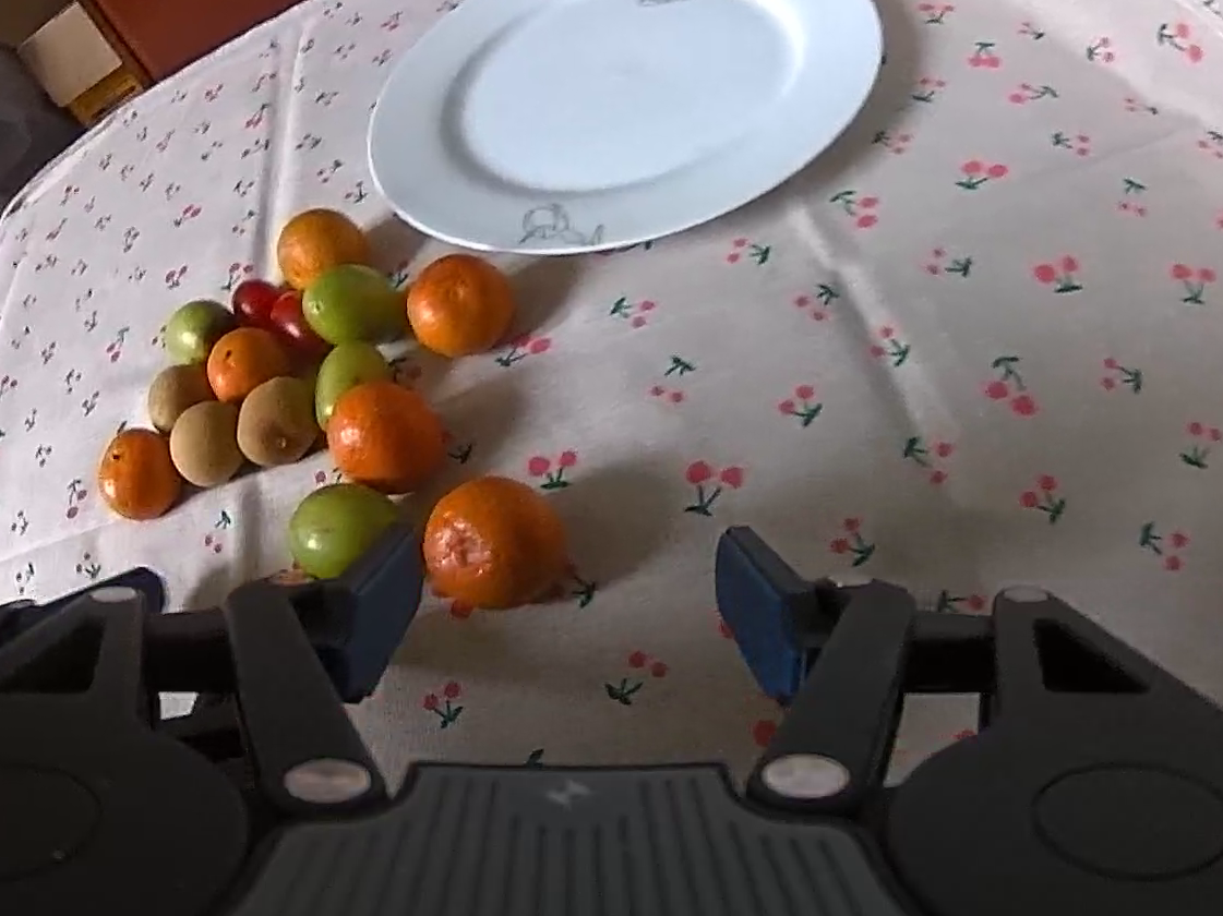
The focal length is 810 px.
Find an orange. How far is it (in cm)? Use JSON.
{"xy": [494, 535], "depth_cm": 18.2}
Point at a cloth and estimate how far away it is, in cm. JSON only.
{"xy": [1100, 320], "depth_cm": 18.6}
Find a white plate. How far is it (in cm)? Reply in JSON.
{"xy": [627, 88], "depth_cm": 30.2}
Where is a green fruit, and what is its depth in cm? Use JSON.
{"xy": [336, 521], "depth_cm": 20.2}
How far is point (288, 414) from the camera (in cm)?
24.3
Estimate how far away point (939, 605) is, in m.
0.16
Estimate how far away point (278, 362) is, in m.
0.26
